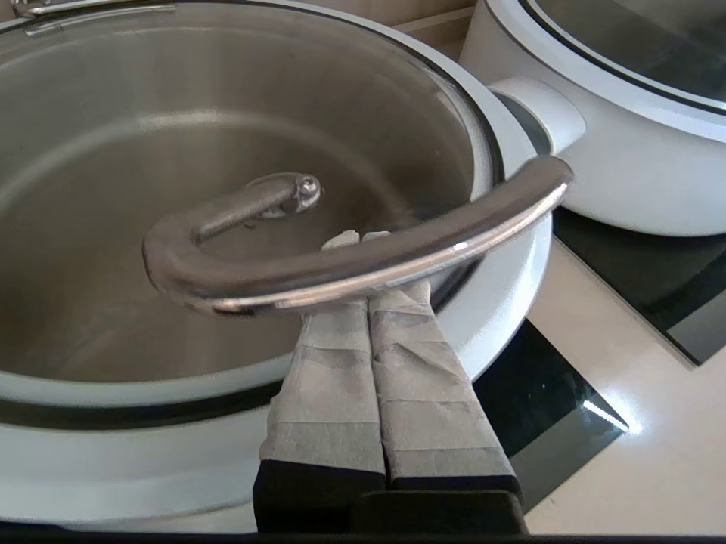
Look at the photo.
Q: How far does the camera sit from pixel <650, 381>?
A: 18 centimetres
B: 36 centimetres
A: B
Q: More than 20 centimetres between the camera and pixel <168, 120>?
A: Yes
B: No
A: A
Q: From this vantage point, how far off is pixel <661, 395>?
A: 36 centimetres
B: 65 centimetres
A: A
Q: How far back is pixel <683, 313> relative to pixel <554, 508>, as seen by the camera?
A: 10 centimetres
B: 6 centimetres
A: A
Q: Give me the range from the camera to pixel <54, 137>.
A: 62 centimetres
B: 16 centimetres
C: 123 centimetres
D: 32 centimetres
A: D
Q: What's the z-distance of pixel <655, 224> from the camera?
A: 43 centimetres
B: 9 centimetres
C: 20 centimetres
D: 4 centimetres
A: A
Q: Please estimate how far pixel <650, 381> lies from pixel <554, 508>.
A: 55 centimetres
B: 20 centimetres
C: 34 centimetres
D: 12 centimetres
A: D
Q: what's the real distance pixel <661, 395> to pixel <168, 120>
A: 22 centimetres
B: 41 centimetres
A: B
